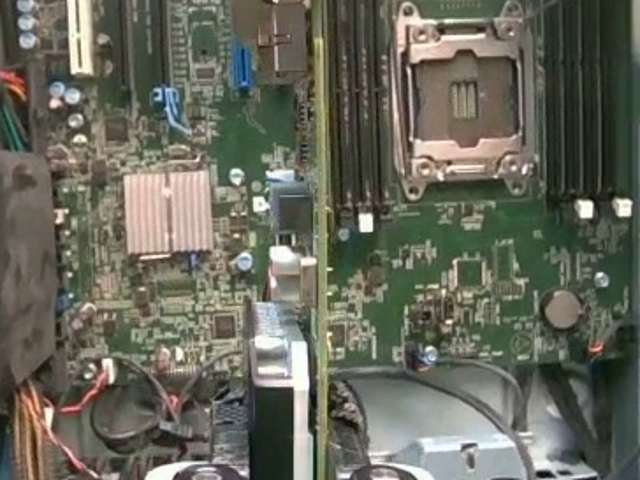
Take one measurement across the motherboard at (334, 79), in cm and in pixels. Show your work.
True size ≈ 30.3 cm
Edges: (50, 88), (628, 70)
Size in pixels = √((628 - 50)² + (88 - 70)²) = 578 px
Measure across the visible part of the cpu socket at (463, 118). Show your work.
True size ≈ 8.3 cm
Edges: (463, 20), (463, 180)
Size in pixels = 180 - 20 = 160 px
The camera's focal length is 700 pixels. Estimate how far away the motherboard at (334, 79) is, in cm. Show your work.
Distance = focal length × true size / size in pixels = 700 × 30.3 / 578 = 36.7 cm
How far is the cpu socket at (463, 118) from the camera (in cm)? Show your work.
Distance = focal length × true size / size in pixels = 700 × 8.3 / 160 = 36.3 cm
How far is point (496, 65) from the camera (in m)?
0.362
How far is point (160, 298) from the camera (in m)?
0.366
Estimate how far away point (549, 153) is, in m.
0.365
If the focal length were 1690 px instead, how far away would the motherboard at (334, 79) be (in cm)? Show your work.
Distance = focal length × true size / size in pixels = 1690 × 30.3 / 578 = 88.6 cm
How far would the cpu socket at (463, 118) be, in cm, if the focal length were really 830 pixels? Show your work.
Distance = focal length × true size / size in pixels = 830 × 8.3 / 160 = 43.1 cm
